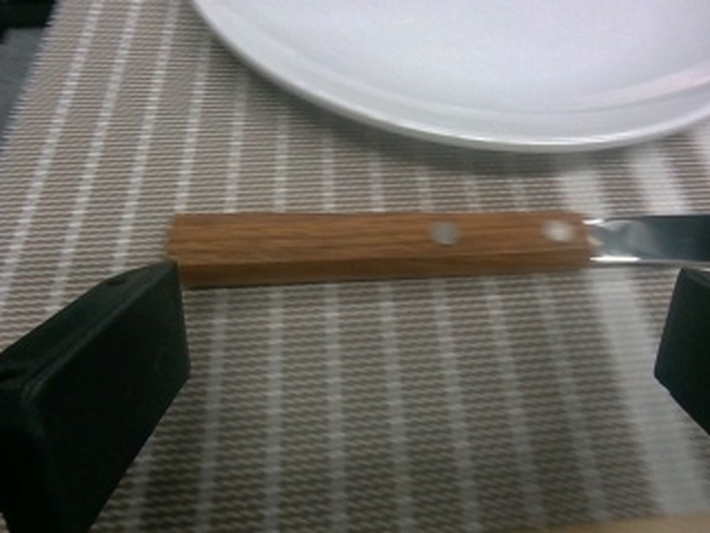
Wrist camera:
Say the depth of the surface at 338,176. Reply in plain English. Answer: The distance from the camera to the surface at 338,176 is 129 mm.
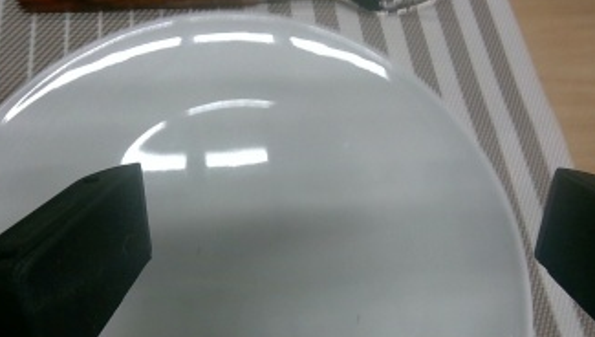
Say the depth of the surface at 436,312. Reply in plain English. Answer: The distance from the camera to the surface at 436,312 is 150 mm.
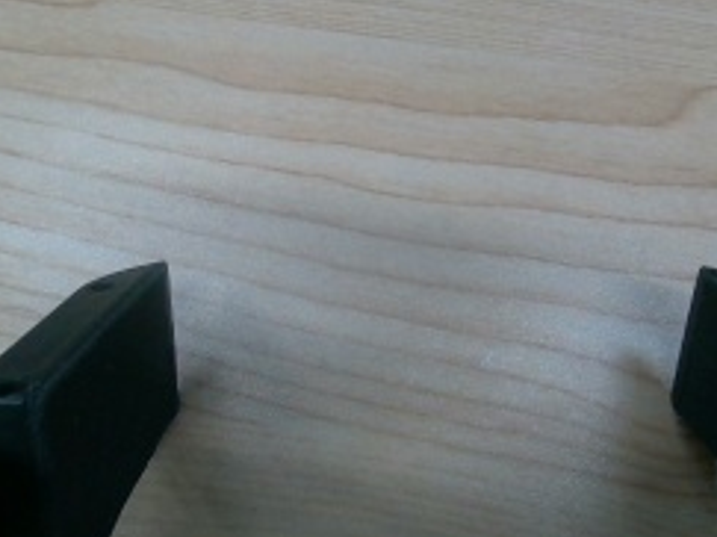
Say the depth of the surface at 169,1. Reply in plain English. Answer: The distance from the camera to the surface at 169,1 is 159 mm.
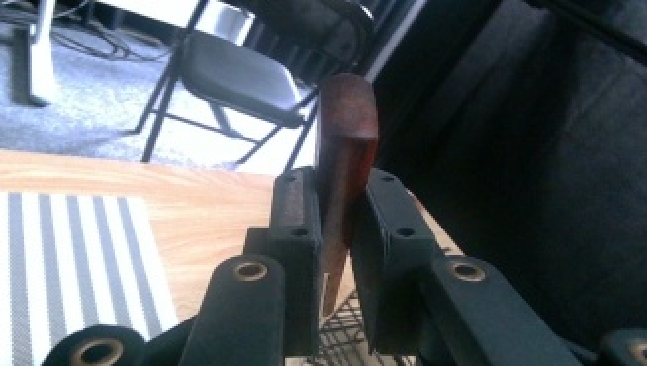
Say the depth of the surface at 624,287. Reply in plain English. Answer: The distance from the camera to the surface at 624,287 is 1213 mm.
